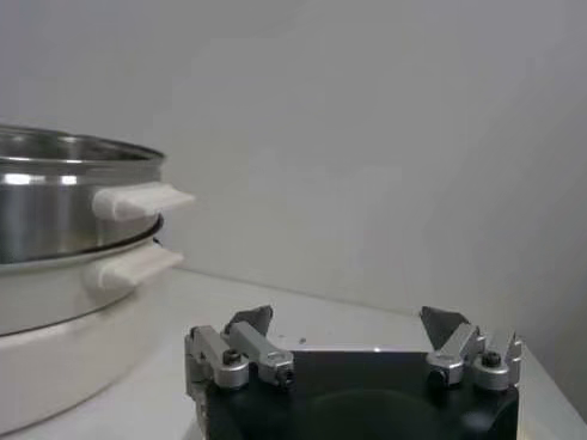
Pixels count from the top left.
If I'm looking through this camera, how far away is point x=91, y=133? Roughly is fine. I'd say 71 cm.
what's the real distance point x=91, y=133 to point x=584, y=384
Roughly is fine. They're about 94 cm apart.
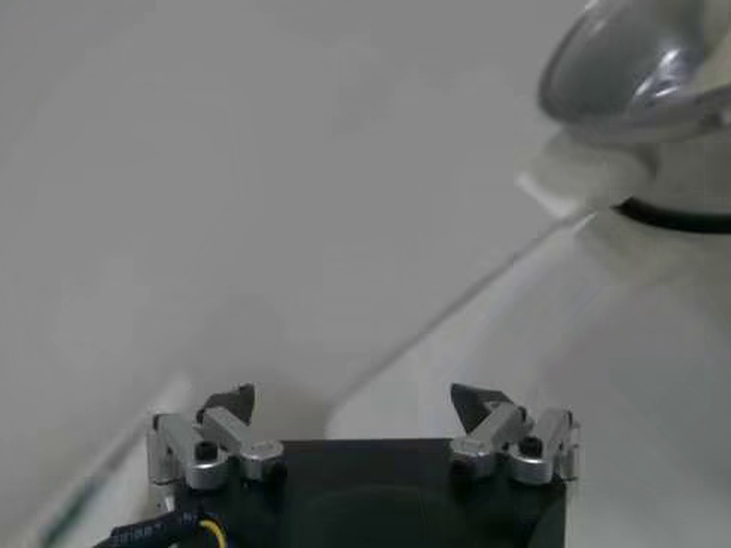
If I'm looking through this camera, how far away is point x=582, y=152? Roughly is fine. I'd say 27 cm.
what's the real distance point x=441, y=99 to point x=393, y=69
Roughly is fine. They're about 6 cm apart.
